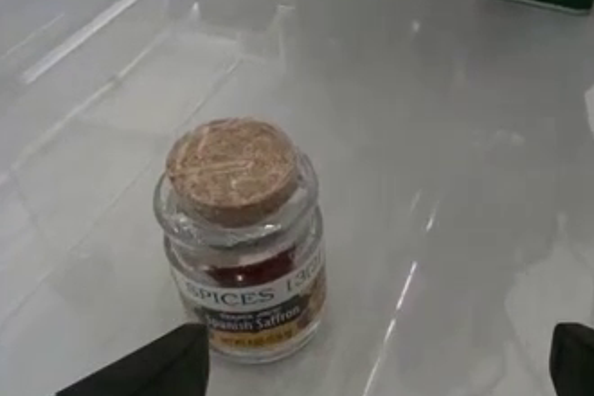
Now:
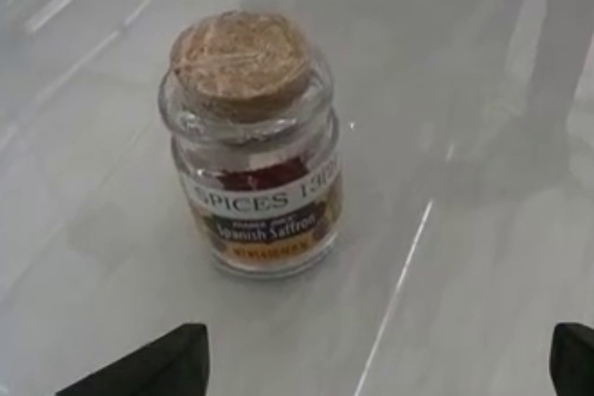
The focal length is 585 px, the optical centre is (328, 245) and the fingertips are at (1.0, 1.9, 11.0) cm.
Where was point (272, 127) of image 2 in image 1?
[259, 232]
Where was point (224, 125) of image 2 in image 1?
[214, 229]
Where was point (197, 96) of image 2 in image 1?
[190, 202]
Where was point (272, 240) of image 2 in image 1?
[258, 330]
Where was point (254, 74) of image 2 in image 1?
[244, 183]
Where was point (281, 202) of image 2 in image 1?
[267, 297]
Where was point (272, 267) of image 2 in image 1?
[258, 352]
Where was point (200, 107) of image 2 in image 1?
[193, 211]
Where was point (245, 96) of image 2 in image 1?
[235, 204]
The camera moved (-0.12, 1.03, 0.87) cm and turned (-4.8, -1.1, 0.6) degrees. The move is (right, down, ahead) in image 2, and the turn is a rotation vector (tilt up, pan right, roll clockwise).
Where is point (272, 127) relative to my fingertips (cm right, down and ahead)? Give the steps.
Match in image 1: (259, 232)
Lens distortion: small
Without the rotation = (259, 232) rotated by (4.8, 1.1, -0.6) degrees = (270, 184)
Disparity in y = 184 - 127 = 57 px
Pixels from centre = 184 - 245 = -61 px
Depth = (focal length × move down - pixels from centre × move ahead) / disparity = (585 × 1.03 - (-61) × 0.87) / 57 = (602.55 - (-53.07)) / 57 = 655.62 / 57 = 11.5 cm
Right of the camera = (x - centre x) × depth / focal length = (272 - 328) × 11.5 / 585 = -1.1 cm
Down from the camera = (y - centre y) × depth / focal length = (127 - 245) × 11.5 / 585 = -2.3 cm
Offset = (right, down, depth) - fingertips = (-1.1, -2.3, 11.5) - (1.0, 1.9, 11.0) = (-2.1, -4.2, 0.5) cm
Between the fingers? no
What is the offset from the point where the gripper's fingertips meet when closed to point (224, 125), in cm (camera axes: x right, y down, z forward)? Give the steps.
Match in image 1: (214, 229)
Lens distortion: small
Without the rotation = (214, 229) rotated by (4.8, 1.1, -0.6) degrees = (225, 181)
Disparity in y = 181 - 125 = 56 px
Pixels from centre = 181 - 245 = -64 px
Depth = (focal length × move down - pixels from centre × move ahead) / disparity = (585 × 1.03 - (-64) × 0.87) / 56 = (602.55 - (-55.68)) / 56 = 658.23 / 56 = 11.8 cm
Right of the camera = (x - centre x) × depth / focal length = (224 - 328) × 11.8 / 585 = -2.1 cm
Down from the camera = (y - centre y) × depth / focal length = (125 - 245) × 11.8 / 585 = -2.4 cm
Offset = (right, down, depth) - fingertips = (-2.1, -2.4, 11.8) - (1.0, 1.9, 11.0) = (-3.1, -4.3, 0.8) cm
Between the fingers? no
